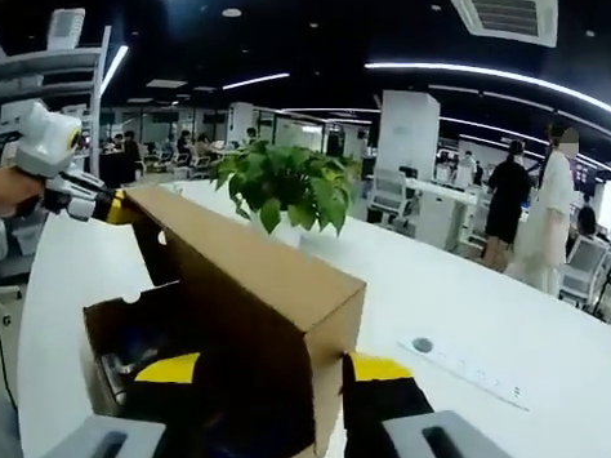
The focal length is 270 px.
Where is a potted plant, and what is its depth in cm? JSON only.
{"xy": [284, 187], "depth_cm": 62.4}
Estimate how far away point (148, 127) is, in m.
5.724
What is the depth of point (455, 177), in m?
4.320
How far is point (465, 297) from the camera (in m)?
0.547
